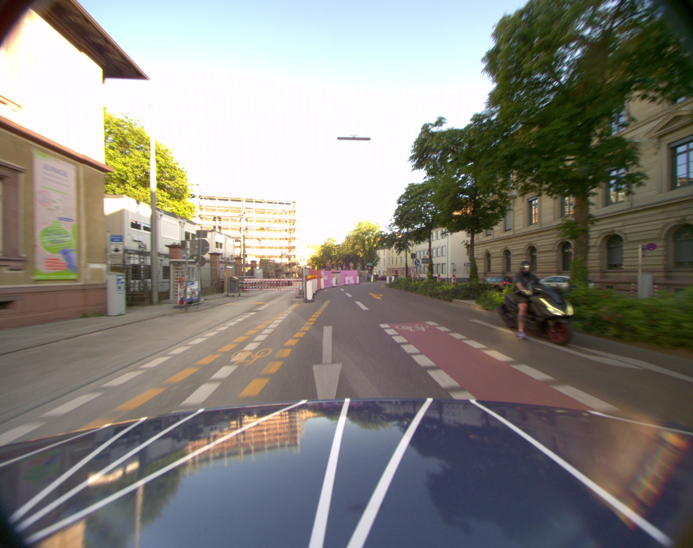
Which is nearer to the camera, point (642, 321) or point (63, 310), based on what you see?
point (642, 321)

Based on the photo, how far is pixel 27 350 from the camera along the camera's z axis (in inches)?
221

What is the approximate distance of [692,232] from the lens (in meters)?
13.6

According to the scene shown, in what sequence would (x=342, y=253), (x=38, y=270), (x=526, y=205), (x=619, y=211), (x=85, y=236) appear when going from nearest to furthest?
1. (x=38, y=270)
2. (x=85, y=236)
3. (x=619, y=211)
4. (x=526, y=205)
5. (x=342, y=253)

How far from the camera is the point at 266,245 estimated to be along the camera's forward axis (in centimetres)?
5544

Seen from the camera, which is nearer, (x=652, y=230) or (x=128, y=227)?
(x=128, y=227)

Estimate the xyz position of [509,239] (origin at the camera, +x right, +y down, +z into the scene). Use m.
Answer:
(18.00, -4.18, 27.15)

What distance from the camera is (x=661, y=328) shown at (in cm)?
449

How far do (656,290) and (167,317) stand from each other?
939 inches

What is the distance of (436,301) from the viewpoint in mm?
13367

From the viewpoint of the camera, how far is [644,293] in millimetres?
13357

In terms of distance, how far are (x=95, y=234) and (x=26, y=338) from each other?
14.9ft

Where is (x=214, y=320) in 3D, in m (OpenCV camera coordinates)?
(-5.12, 1.67, 9.34)

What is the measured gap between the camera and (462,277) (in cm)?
4589

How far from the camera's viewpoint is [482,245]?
32.1m

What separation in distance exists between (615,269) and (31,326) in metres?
30.3

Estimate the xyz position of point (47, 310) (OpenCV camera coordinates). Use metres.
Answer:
(-9.53, 1.06, 7.72)

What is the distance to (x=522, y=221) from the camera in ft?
83.5

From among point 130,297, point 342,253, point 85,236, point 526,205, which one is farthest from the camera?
point 342,253

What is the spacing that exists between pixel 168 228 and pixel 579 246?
838 inches

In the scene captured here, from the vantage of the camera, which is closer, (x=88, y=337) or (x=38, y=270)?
(x=88, y=337)

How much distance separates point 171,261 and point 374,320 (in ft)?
40.1

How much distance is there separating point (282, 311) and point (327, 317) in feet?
9.62
